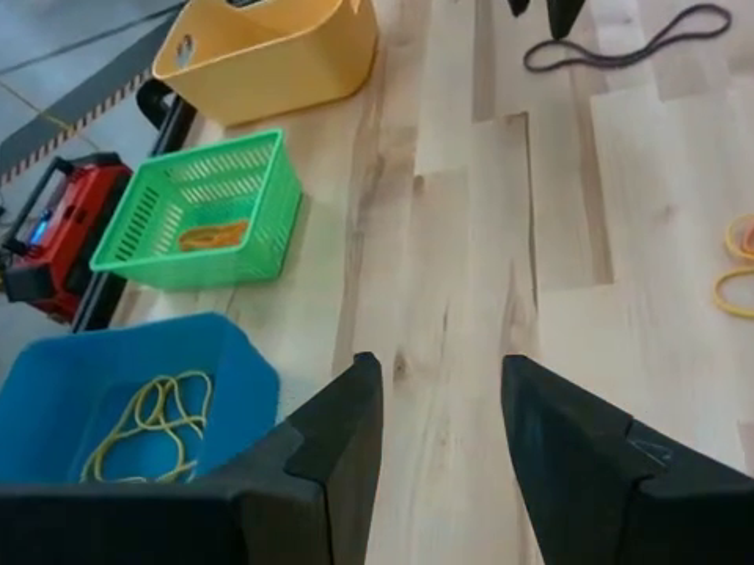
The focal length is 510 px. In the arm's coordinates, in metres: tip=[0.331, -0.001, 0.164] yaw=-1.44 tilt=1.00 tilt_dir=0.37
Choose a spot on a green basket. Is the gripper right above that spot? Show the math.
Green basket: at (223, 182)
Going straight down, the gripper lands at: (546, 519)
Gap right in the picture ~ -0.223 m
Gap up in the picture ~ 0.276 m
Picture right, in the arm's axes = (cos(yaw), sin(yaw)) = (cos(-1.44), sin(-1.44)) = (0.130, -0.991)
Picture up, in the arm's axes = (-sin(yaw), cos(yaw)) = (0.991, 0.130)
Move = gap right * picture right + gap up * picture up = -0.223 * (0.130, -0.991) + 0.276 * (0.991, 0.130) = (0.245, 0.257) m
Target = tip + move = (0.331, -0.001) + (0.245, 0.257) = (0.576, 0.256) m
Length of the move = sqrt(0.245**2 + 0.257**2) = 0.355 m
Lined up (within 0.02 m)? 0.355 >= 0.02, so no
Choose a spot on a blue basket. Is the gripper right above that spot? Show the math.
Blue basket: at (76, 375)
Going straight down, the gripper lands at: (546, 519)
Gap right in the picture ~ -0.318 m
Gap up in the picture ~ 0.112 m
Picture right, in the arm's axes = (cos(yaw), sin(yaw)) = (cos(-1.44), sin(-1.44)) = (0.130, -0.991)
Picture up, in the arm's axes = (-sin(yaw), cos(yaw)) = (0.991, 0.130)
Move = gap right * picture right + gap up * picture up = -0.318 * (0.130, -0.991) + 0.112 * (0.991, 0.130) = (0.070, 0.330) m
Target = tip + move = (0.331, -0.001) + (0.070, 0.330) = (0.401, 0.329) m
Length of the move = sqrt(0.070**2 + 0.330**2) = 0.337 m
Lined up (within 0.02 m)? 0.337 >= 0.02, so no
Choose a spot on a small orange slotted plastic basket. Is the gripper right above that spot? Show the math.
Small orange slotted plastic basket: at (261, 60)
Going straight down, the gripper lands at: (546, 519)
Gap right in the picture ~ -0.166 m
Gap up in the picture ~ 0.353 m
Picture right, in the arm's axes = (cos(yaw), sin(yaw)) = (cos(-1.44), sin(-1.44)) = (0.130, -0.991)
Picture up, in the arm's axes = (-sin(yaw), cos(yaw)) = (0.991, 0.130)
Move = gap right * picture right + gap up * picture up = -0.166 * (0.130, -0.991) + 0.353 * (0.991, 0.130) = (0.328, 0.210) m
Target = tip + move = (0.331, -0.001) + (0.328, 0.210) = (0.659, 0.209) m
Length of the move = sqrt(0.328**2 + 0.210**2) = 0.389 m
Lined up (within 0.02 m)? 0.389 >= 0.02, so no
